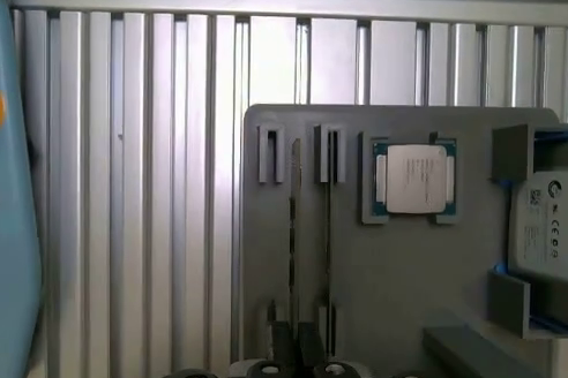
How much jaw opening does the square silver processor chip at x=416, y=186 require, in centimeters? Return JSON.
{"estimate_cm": 4.4}
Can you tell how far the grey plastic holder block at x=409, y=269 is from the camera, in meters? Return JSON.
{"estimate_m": 0.294}
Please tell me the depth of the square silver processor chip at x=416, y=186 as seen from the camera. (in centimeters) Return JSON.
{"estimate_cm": 27.9}
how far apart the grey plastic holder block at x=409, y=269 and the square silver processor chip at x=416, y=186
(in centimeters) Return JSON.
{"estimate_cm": 5.5}
